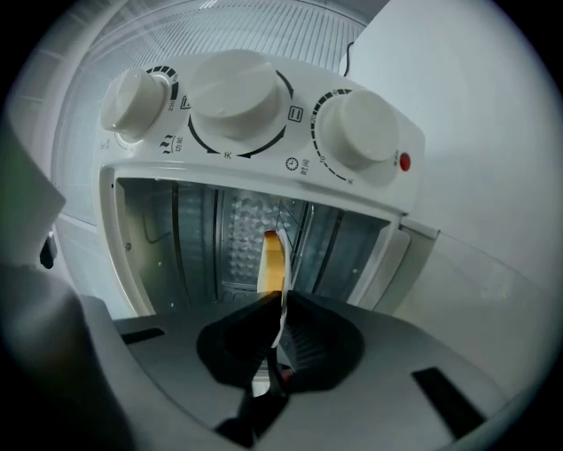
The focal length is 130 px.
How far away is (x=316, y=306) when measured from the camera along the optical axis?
0.07 meters

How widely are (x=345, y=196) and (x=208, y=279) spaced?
35.9cm

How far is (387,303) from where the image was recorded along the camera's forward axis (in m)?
0.10

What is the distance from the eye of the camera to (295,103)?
0.174 feet

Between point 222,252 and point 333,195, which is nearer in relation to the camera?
point 333,195

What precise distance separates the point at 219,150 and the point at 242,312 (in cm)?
8.6

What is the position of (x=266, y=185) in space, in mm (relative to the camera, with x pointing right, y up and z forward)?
(-8, 21, 69)

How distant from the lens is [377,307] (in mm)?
109

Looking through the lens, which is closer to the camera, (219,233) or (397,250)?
(397,250)

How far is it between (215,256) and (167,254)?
0.18 meters

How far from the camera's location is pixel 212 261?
30.0 cm

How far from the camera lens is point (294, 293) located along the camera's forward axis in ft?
0.32

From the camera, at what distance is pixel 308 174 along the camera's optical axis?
0.216 feet

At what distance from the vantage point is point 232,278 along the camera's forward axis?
372 mm

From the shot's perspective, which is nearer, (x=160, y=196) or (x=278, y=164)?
(x=278, y=164)

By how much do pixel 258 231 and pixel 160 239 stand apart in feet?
0.76

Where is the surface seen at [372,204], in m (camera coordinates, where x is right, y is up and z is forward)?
(0.061, 0.014, 0.079)

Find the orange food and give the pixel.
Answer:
[275, 261]
